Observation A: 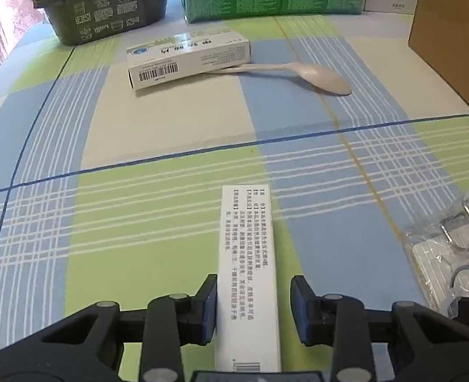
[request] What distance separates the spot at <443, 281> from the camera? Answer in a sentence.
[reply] The spot at <443, 281> lies at roughly 17.0 cm from the camera.
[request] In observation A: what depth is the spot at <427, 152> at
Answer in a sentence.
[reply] In camera coordinates, the spot at <427, 152> has a depth of 24.3 cm.
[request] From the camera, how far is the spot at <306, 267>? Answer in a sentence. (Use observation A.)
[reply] The distance between the lens and the spot at <306, 267> is 18.6 cm.
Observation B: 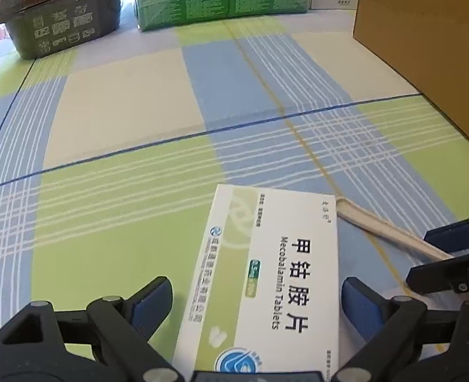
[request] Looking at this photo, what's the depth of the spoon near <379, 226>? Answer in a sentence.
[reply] As far as I can tell, the spoon near <379, 226> is 19.5 cm from the camera.
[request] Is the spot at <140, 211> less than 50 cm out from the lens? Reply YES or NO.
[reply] YES
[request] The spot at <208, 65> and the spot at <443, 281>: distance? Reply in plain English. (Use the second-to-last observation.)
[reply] Straight-line distance, the spot at <208, 65> to the spot at <443, 281>: 27.1 cm.
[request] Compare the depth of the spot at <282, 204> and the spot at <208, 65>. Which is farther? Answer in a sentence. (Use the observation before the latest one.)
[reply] Between the spot at <282, 204> and the spot at <208, 65>, the more distant from the lens is the spot at <208, 65>.
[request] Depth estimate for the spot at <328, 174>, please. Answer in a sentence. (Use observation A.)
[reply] The distance between the lens and the spot at <328, 174> is 23.2 cm.
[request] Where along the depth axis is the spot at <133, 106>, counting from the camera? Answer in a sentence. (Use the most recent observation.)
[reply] The spot at <133, 106> appears at a camera distance of 29.7 cm.
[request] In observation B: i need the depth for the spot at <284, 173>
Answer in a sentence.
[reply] The spot at <284, 173> sits 23.6 cm from the camera.
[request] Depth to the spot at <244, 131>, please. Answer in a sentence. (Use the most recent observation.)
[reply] The spot at <244, 131> is at a depth of 26.8 cm.
